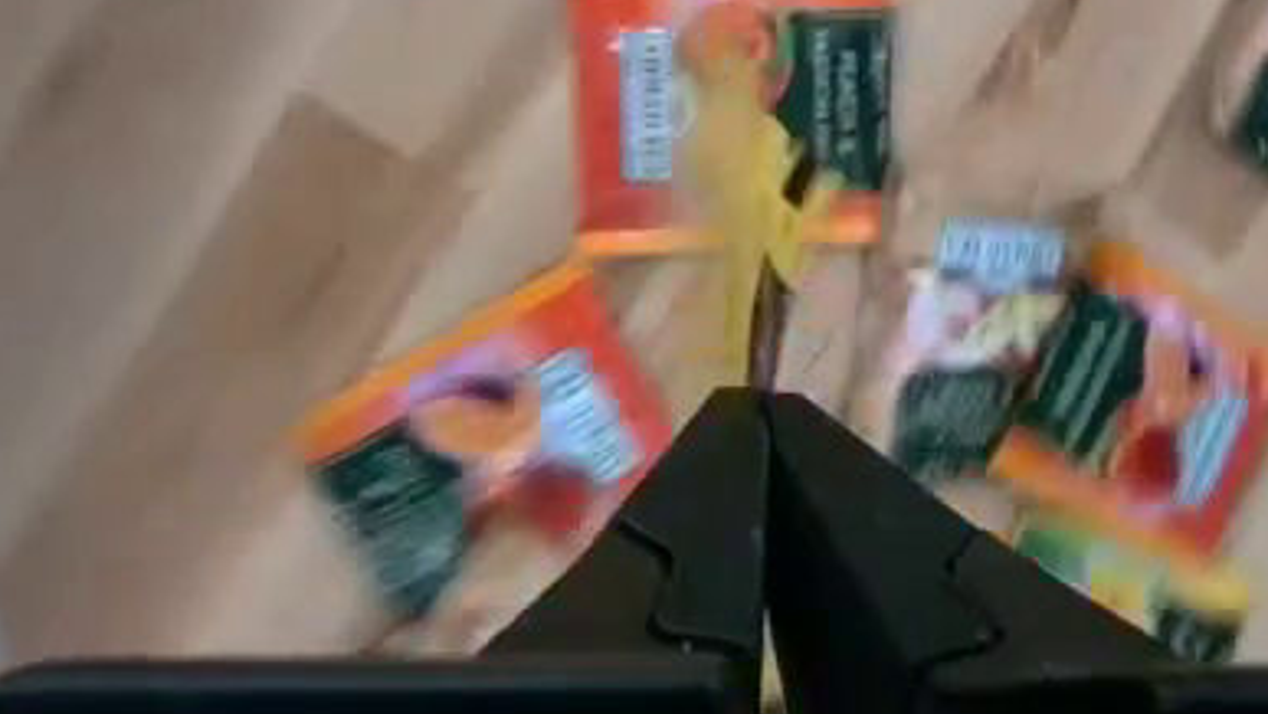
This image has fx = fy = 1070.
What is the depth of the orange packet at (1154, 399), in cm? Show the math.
Real size ≈ 6.6 cm
Endpoints: (1095, 521), (1203, 298)
Size in the image = √((1203 − 1095)² + (521 − 298)²) = 248 px
Distance from the camera = focal length × real size / size in the image = 1070 × 6.6 / 248 = 28.5 cm
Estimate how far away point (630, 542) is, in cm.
7.2
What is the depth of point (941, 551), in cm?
7.1
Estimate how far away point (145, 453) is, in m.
0.23
